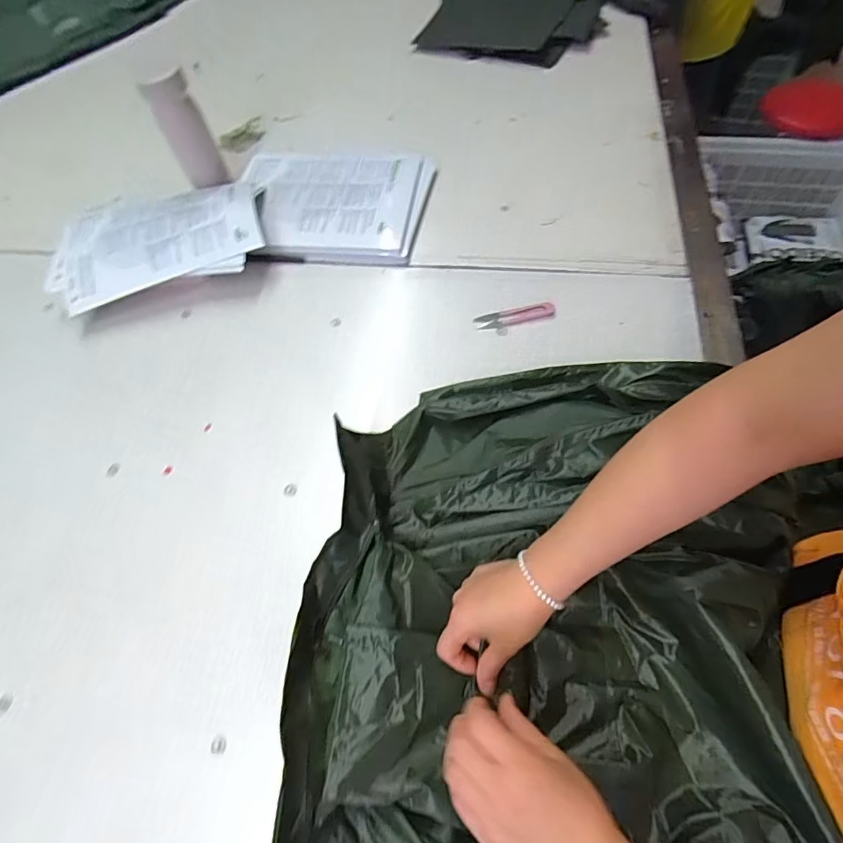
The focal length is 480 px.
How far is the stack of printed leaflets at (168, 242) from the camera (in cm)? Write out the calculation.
Edge pixels: (46, 277), (256, 206)
Real size ≈ 32.9 cm
Size in pixels = √((256 − 46)² + (277 − 206)²) = 222 px
Depth = focal length × real size / size in pixels = 480 × 32.9 / 222 = 71.1 cm
